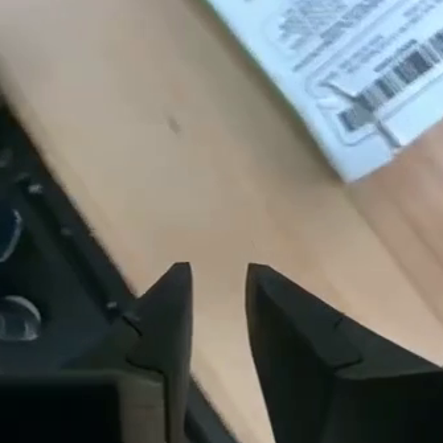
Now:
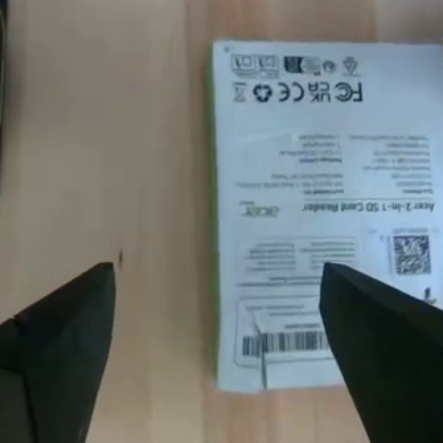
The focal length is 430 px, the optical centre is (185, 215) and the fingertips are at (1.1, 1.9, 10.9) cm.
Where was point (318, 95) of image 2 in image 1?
out of view
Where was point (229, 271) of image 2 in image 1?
[276, 63]
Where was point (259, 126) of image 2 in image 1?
out of view
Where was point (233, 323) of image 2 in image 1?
[316, 110]
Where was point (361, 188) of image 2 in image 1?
out of view
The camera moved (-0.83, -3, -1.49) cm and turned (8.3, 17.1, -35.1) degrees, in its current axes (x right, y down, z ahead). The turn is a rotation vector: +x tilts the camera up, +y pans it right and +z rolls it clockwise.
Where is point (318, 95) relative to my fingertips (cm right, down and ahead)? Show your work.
In image 1: out of view, so can't triangulate
Depth by eye ≈ 13.9 cm
Right of the camera = (x − centre x) × depth / focal length = (318 − 185) × 13.9 / 430 = 4.3 cm
Down from the camera = (y − centre y) × depth / focal length = (95 − 215) × 13.9 / 430 = -3.9 cm
From the fingertips = (right, down, depth) − fingertips = (4.3, -3.9, 13.9) − (1.1, 1.9, 10.9) = (3.2, -5.8, 3.0) cm
Between the fingers? no
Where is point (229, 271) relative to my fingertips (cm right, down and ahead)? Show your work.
In image 1: (276, 63)
Lens distortion: small
Corrected for the turn = (276, 63) rotated by (-8.3, -17.1, 35.1) degrees = (201, 168)
Parallax in y = 168 − 271 = -103 px
Pixels from centre = 168 − 215 = -47 px
Depth = (focal length × move down − pixels from centre × move ahead) / parallax = (430 × (-3) − (-47) × (-1.49)) / (-103) = (-1290 − 70.03) / (-103) = -1360.03 / (-103) = 13.2 cm
Right of the camera = (x − centre x) × depth / focal length = (229 − 185) × 13.2 / 430 = 1.4 cm
Down from the camera = (y − centre y) × depth / focal length = (271 − 215) × 13.2 / 430 = 1.7 cm
From the fingertips = (right, down, depth) − fingertips = (1.4, 1.7, 13.2) − (1.1, 1.9, 10.9) = (0.3, -0.2, 2.3) cm
Between the fingers? no
